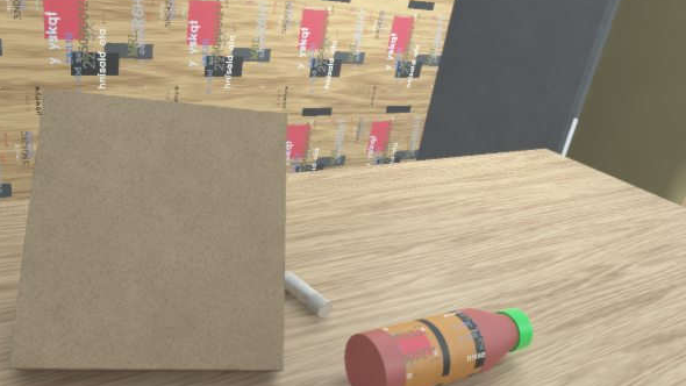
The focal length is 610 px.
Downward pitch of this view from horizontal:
22 degrees
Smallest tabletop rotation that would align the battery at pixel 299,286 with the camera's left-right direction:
47 degrees
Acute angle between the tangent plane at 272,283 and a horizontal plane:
48 degrees
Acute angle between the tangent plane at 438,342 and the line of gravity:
57 degrees
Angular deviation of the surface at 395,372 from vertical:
29 degrees
